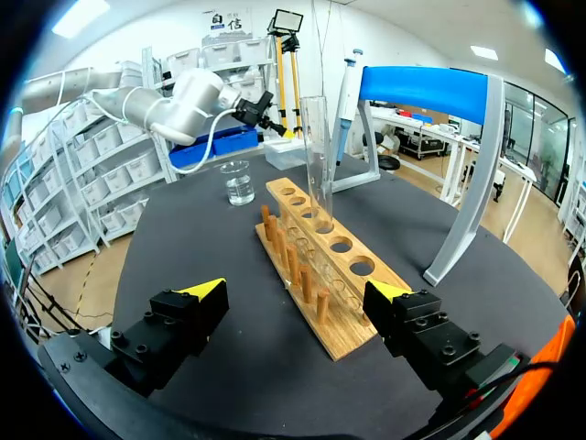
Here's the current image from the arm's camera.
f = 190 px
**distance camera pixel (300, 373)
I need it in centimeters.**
14.2 cm, roughly.

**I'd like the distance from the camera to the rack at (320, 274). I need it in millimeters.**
The depth is 230 mm.

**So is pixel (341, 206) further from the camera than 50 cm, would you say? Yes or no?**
No.

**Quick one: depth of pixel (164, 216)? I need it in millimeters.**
404 mm or so.

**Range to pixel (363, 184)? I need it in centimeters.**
44.3 cm, roughly.

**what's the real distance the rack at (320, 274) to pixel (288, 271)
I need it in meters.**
~0.040 m

